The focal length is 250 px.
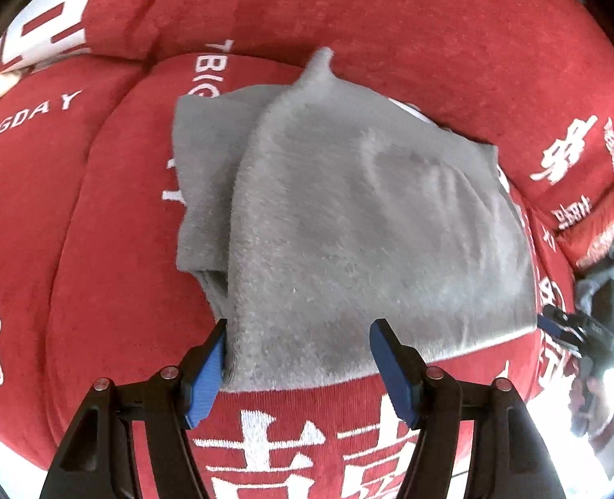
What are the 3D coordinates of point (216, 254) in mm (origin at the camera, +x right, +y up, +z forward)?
(-50, -3, 133)

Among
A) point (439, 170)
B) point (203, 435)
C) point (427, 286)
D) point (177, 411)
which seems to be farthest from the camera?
point (439, 170)

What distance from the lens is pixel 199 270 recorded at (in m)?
0.131

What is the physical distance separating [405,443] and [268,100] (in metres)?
0.326

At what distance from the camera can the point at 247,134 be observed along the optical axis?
0.551ft

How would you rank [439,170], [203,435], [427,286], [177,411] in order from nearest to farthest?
1. [177,411]
2. [203,435]
3. [427,286]
4. [439,170]

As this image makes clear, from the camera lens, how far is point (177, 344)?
0.438ft

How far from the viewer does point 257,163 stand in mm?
146

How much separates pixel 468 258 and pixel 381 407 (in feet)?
0.504

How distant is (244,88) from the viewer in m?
0.187

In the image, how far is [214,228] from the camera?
0.443 ft

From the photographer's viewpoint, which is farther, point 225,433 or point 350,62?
point 350,62

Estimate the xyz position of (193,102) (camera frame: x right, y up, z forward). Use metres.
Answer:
(-0.089, 0.117, 0.159)

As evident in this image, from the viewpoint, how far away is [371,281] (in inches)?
6.22

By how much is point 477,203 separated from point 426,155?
0.080m

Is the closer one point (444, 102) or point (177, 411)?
point (177, 411)

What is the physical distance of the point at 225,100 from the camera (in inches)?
6.76

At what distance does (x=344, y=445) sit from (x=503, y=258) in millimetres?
263

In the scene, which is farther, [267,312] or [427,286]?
[427,286]

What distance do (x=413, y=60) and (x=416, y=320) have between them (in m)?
0.255

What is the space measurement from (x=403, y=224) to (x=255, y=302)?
12.4 cm

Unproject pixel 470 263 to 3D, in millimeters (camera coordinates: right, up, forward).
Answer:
(155, -12, 201)

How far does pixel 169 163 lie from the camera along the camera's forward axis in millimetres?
161
